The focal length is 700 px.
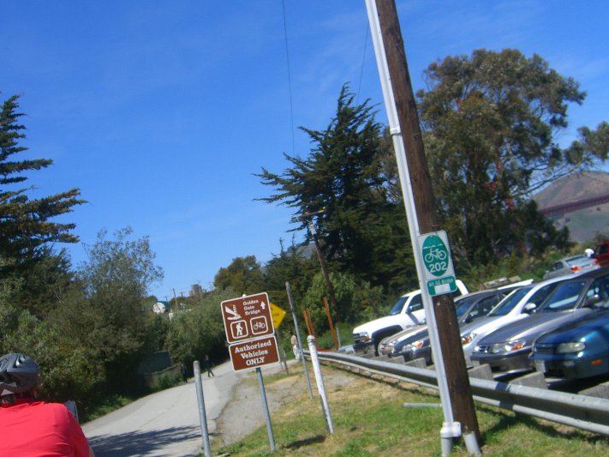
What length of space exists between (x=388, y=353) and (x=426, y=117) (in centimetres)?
3641

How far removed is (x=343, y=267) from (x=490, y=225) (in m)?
11.0

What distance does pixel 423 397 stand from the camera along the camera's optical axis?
1132 cm

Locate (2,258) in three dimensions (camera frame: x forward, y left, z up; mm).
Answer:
(17848, 7746, -770)

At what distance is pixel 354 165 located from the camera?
171ft

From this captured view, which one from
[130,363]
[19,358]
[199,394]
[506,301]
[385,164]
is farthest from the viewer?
[385,164]

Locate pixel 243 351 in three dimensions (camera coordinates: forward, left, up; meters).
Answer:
(10.60, 0.93, -1.87)

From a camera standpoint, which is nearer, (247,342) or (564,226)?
(247,342)

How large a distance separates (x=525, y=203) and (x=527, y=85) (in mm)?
8552

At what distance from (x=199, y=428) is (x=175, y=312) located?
46.5 meters

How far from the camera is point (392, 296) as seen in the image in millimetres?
48285

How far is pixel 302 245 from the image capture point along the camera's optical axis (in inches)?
2040

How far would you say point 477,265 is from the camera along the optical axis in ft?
164

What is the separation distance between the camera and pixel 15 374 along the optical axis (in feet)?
12.0

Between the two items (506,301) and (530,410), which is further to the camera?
(506,301)

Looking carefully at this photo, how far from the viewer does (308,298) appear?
143ft

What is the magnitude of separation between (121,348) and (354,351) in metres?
21.0

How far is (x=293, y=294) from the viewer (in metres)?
50.0

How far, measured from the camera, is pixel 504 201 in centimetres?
5064

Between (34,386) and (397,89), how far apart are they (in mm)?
5162

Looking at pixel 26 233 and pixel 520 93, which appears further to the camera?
pixel 520 93

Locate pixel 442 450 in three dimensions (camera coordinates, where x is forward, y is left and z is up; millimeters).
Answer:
(7313, -1447, -2327)

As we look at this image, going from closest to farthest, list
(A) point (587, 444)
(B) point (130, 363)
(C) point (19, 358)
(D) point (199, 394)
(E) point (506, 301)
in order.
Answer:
(C) point (19, 358), (A) point (587, 444), (D) point (199, 394), (E) point (506, 301), (B) point (130, 363)
